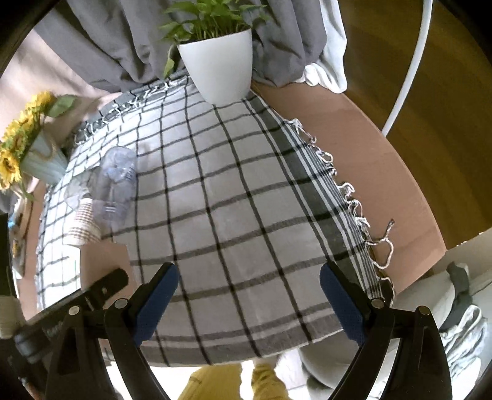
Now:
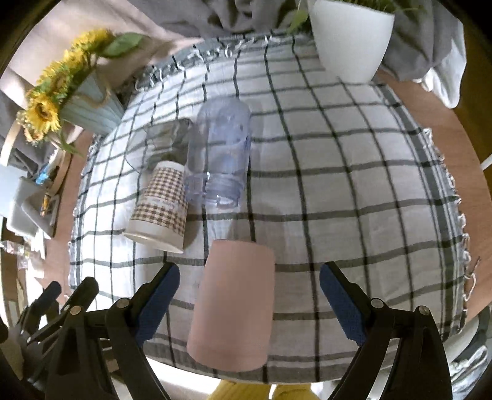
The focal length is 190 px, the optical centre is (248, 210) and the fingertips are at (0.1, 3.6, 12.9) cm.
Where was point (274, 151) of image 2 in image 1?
[152, 179]
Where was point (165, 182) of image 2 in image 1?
[83, 211]
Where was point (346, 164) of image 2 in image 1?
[202, 174]
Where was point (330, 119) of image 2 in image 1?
[195, 143]
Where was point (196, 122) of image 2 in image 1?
[100, 169]
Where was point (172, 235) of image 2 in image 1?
[89, 246]
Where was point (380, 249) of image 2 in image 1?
[232, 235]
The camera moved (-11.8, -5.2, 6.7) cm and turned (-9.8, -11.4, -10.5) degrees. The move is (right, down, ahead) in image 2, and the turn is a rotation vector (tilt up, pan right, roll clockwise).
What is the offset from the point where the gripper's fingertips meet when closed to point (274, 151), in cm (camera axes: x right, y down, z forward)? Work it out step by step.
Same point in image 1: (152, 179)
Lens distortion: too large to triangulate
Depth ≈ 22.9 cm
Right of the camera ≈ 3.3 cm
Down from the camera ≈ -7.5 cm
Offset = (right, down, depth) − fingertips = (3.3, -7.5, 22.9) − (0.1, 3.6, 12.9) = (3.2, -11.1, 10.0) cm
Between the fingers? no
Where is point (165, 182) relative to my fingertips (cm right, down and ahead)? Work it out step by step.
Same point in image 1: (83, 211)
Lens distortion: too large to triangulate
Depth ≈ 19.1 cm
Right of the camera ≈ -8.9 cm
Down from the camera ≈ -3.1 cm
Offset = (right, down, depth) − fingertips = (-8.9, -3.1, 19.1) − (0.1, 3.6, 12.9) = (-9.0, -6.7, 6.2) cm
Between the fingers? no
